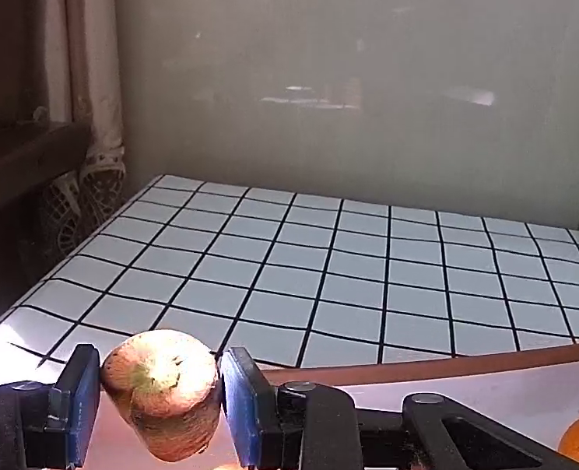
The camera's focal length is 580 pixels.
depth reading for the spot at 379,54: 54 centimeters
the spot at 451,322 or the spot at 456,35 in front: The spot at 451,322
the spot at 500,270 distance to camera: 46 centimeters
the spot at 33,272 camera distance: 53 centimeters
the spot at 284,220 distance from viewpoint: 52 centimeters
